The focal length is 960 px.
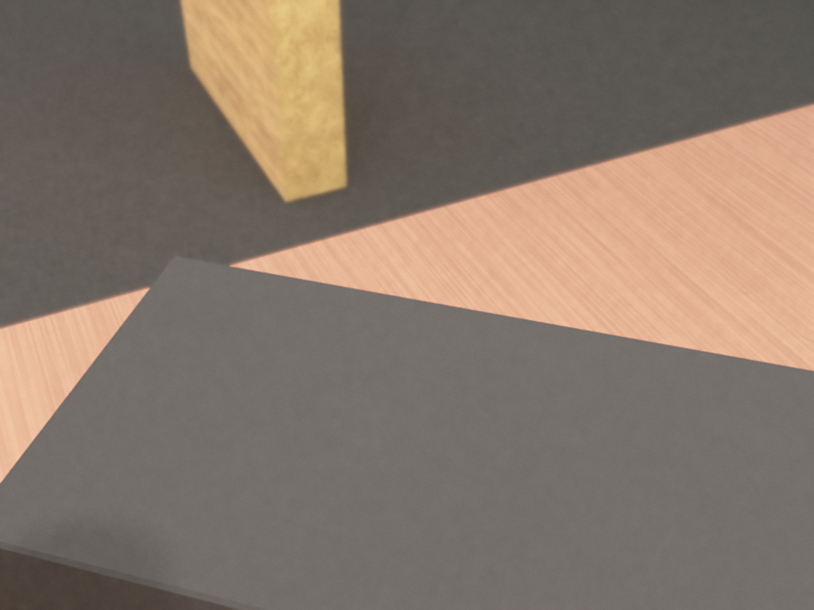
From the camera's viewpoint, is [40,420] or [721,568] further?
[40,420]

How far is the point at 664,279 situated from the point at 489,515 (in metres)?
0.13

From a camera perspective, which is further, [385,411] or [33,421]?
[33,421]

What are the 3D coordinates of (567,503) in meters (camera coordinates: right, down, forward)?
(0.030, 0.037, 0.178)

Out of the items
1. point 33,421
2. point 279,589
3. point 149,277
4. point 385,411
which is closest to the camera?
point 279,589

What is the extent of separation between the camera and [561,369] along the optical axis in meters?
0.20

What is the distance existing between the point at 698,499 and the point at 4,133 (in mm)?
1840

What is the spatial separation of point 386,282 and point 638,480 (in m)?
0.12

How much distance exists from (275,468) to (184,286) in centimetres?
6.2

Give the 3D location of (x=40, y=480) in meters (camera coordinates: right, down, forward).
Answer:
(-0.069, 0.033, 0.181)

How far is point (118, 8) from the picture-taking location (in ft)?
7.35

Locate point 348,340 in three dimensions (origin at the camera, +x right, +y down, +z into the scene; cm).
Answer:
(-1.3, 0.8, 21.2)

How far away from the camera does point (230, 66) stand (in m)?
1.71

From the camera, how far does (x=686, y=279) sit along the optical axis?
28.0 cm

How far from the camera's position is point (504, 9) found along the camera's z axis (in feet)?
7.38

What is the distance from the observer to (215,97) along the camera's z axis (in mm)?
1880

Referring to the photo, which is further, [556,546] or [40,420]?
[40,420]

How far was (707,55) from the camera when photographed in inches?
81.46

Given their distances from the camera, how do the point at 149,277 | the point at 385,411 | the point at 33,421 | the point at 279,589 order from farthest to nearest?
1. the point at 149,277
2. the point at 33,421
3. the point at 385,411
4. the point at 279,589

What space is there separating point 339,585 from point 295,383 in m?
0.05

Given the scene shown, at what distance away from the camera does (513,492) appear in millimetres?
180

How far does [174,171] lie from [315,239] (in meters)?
0.33

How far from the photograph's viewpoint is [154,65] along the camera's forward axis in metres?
2.02
